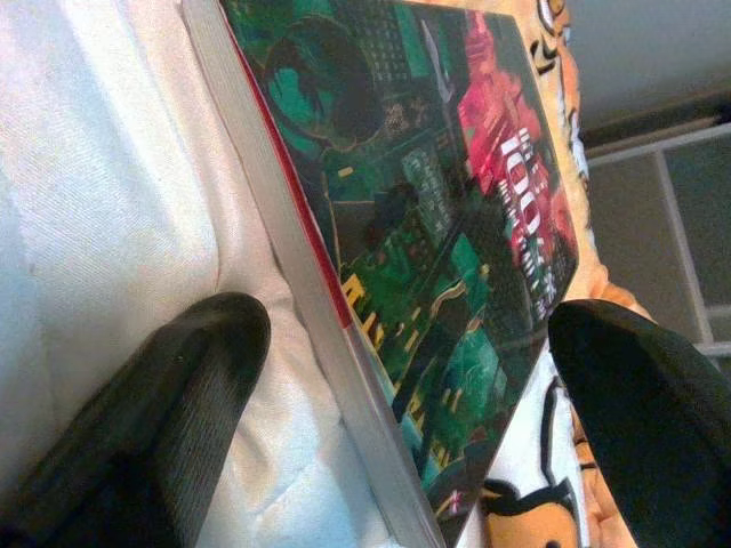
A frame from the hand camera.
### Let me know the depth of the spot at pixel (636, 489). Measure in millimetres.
~71 mm

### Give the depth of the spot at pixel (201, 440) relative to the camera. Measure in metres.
~0.072 m

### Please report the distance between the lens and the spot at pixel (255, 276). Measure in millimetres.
~106 mm

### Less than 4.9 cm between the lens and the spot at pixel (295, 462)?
No

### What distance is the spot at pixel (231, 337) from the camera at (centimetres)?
~8.0 cm

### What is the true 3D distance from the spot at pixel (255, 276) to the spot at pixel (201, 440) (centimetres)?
~4.2 cm

